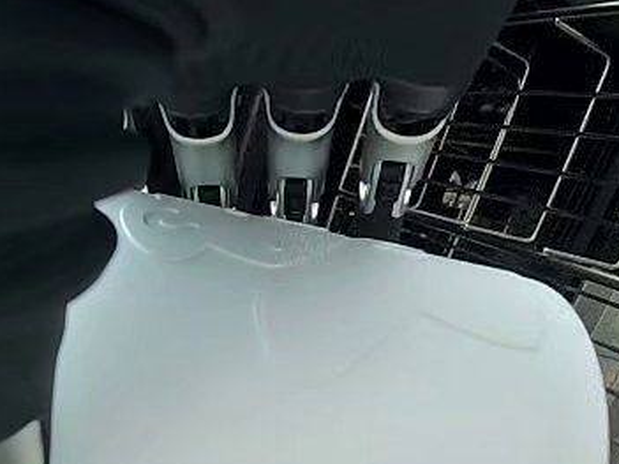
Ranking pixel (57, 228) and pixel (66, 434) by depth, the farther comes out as pixel (66, 434).
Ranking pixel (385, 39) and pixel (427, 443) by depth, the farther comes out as pixel (427, 443).
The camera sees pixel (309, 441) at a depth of 10.2 centimetres.
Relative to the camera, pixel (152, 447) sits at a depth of 9.9 centimetres.
